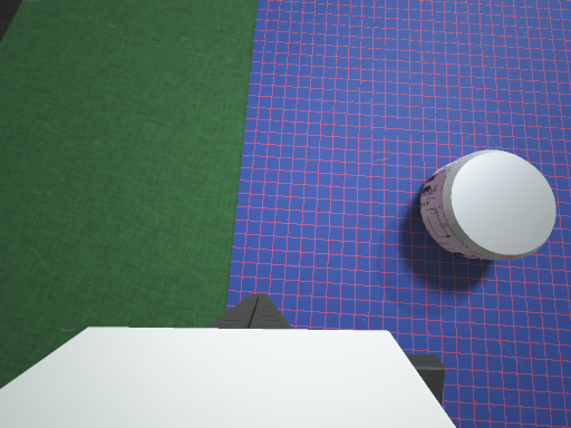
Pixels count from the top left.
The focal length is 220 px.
Is point (212, 114) leftward or rightward of the gripper? -> Left
Work out where to send the fingers, relative to themselves, to reach the can. -> 16.2 cm to the right, then 4.7 cm up, then 5.3 cm forward
What is the current distance between the fingertips and point (557, 323)? -> 25.3 cm
